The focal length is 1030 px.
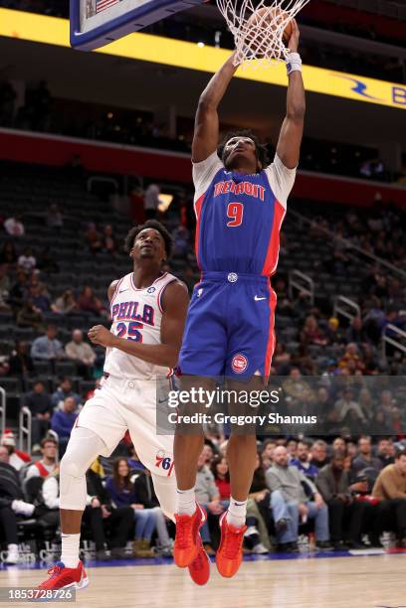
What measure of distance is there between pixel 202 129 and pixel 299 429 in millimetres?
3161

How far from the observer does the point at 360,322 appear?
21.6 m

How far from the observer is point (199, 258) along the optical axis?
588cm

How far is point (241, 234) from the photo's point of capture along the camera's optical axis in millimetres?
5727

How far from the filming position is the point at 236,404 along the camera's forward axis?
565 cm

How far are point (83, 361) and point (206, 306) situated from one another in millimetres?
10424

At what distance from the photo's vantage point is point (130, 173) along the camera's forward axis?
25.4 metres

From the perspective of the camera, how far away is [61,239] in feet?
67.6

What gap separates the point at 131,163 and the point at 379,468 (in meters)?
13.6

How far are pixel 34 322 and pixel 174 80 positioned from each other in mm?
10857

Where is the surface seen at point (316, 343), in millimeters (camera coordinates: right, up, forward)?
(2169, -748, 19656)

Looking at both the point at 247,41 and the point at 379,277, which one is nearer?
the point at 247,41

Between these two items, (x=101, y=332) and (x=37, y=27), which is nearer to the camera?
(x=101, y=332)

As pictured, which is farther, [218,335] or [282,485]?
[282,485]

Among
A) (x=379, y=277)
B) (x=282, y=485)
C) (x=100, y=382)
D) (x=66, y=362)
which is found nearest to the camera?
(x=100, y=382)

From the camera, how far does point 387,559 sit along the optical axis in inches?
451

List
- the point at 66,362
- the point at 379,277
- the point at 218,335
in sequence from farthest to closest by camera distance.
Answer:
the point at 379,277
the point at 66,362
the point at 218,335

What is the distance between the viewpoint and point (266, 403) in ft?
22.6

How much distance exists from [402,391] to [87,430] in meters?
8.45

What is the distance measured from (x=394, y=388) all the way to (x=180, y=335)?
8.77 meters

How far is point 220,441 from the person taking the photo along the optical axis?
1399 centimetres

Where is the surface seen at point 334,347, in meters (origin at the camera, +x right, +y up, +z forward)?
(2.54, -0.83, 19.86)

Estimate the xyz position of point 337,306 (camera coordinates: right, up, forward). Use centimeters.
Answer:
(302, -6, 2314)
